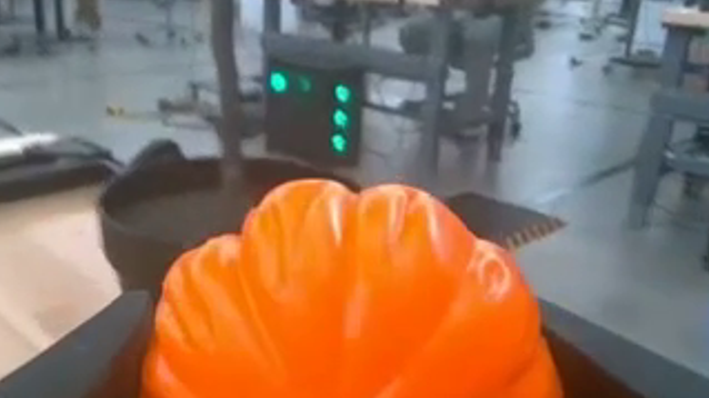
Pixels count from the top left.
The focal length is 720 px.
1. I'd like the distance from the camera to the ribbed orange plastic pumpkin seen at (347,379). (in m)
0.08 metres.
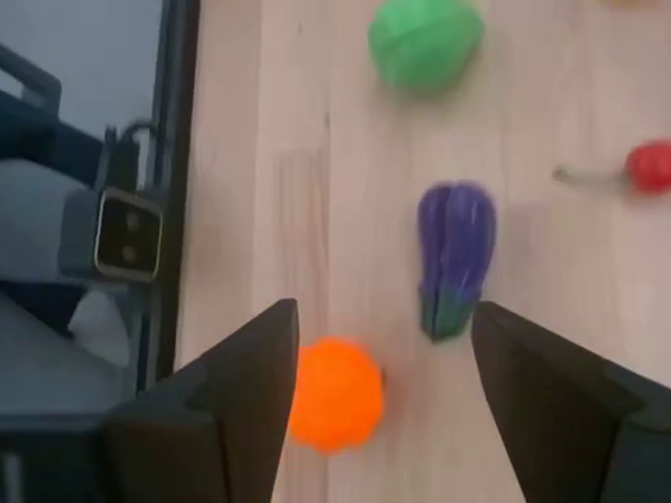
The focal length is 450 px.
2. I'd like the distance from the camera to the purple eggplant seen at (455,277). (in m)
0.20 metres.
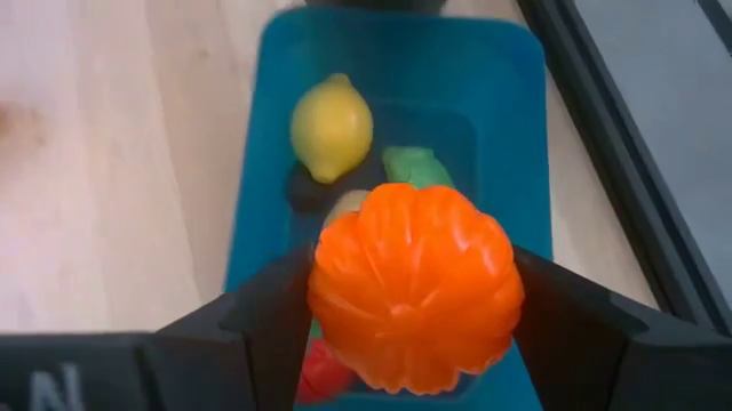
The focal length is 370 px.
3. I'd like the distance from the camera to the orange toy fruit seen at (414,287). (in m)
0.08 metres.
